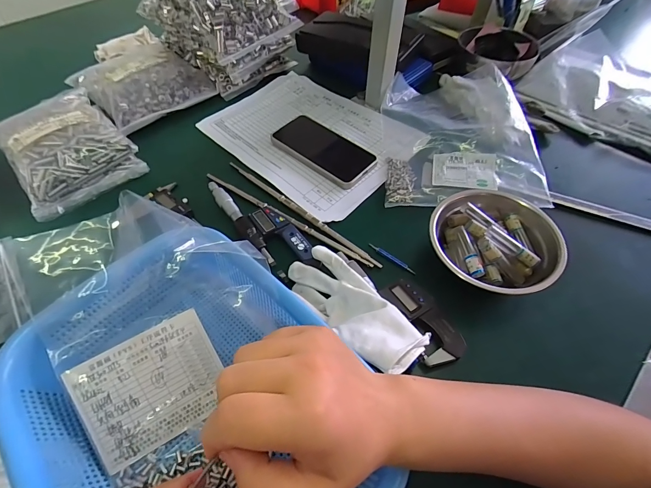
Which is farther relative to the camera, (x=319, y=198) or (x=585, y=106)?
(x=585, y=106)

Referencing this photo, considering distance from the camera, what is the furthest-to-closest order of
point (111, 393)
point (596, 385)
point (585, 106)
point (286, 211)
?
point (585, 106)
point (286, 211)
point (596, 385)
point (111, 393)

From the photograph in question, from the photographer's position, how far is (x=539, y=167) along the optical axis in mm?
422

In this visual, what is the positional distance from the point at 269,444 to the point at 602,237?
0.43 meters

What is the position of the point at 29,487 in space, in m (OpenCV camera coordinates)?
(-0.186, 0.153, 0.208)

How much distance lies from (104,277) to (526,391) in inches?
13.44

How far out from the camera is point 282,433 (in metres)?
0.14

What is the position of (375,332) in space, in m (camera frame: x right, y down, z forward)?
(0.040, 0.071, 0.269)

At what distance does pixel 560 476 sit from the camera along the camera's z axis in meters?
0.21

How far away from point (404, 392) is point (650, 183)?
0.45 m

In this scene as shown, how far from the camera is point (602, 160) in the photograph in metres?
0.47

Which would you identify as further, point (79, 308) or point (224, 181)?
point (224, 181)

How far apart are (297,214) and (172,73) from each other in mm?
357

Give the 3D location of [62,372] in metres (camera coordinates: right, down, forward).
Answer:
(-0.212, 0.104, 0.267)

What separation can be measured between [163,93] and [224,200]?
10.29 inches

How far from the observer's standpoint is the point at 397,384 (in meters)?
0.20

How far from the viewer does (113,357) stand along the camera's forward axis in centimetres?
27.2

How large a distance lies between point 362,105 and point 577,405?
0.47 metres

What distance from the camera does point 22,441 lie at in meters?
0.23

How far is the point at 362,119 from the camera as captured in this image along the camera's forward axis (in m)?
0.53

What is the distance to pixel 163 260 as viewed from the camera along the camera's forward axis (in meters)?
0.26

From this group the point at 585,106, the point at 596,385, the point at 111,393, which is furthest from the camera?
the point at 585,106

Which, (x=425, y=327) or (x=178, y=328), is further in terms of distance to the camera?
(x=425, y=327)
